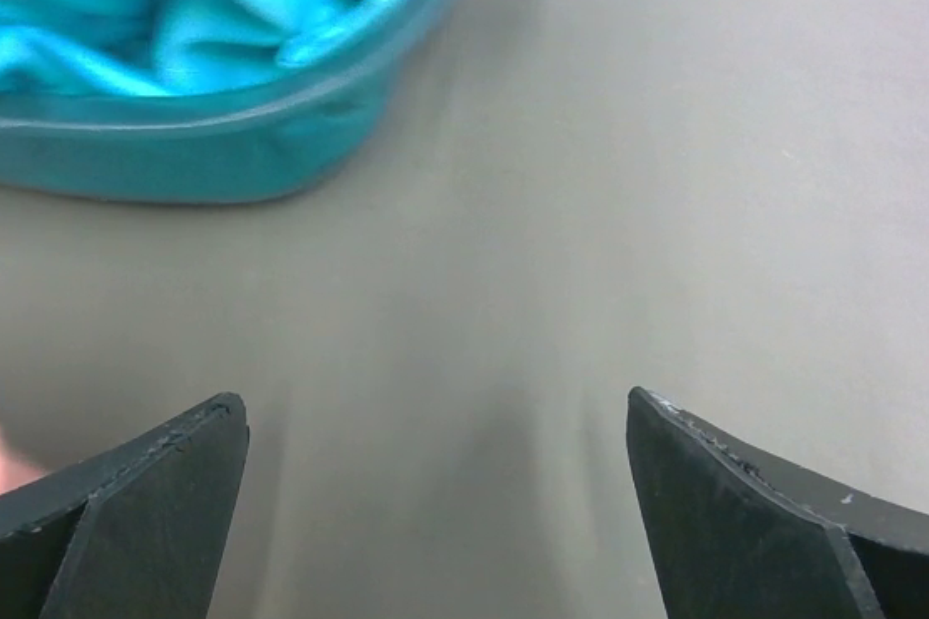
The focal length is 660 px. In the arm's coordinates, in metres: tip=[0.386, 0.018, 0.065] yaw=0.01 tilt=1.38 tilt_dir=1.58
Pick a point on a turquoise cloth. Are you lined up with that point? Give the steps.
Turquoise cloth: at (136, 9)
Where the gripper would land if lowered straight down: (434, 468)
Offset right in the picture ≈ -0.072 m
Offset up in the picture ≈ 0.088 m
Picture right, in the arm's axes = (cos(yaw), sin(yaw)) = (cos(0.01), sin(0.01)) = (1.000, 0.010)
Picture up, in the arm's axes = (-sin(yaw), cos(yaw)) = (-0.010, 1.000)
Move = offset right × picture right + offset up × picture up = -0.072 × (1.000, 0.010) + 0.088 × (-0.010, 1.000) = (-0.073, 0.087) m
New position = tip + move = (0.386, 0.018) + (-0.073, 0.087) = (0.313, 0.105) m
Distance to move = √((-0.073)² + 0.087²) = 0.114 m
Lined up (within 0.02 m)? 0.114 ≥ 0.02, so no
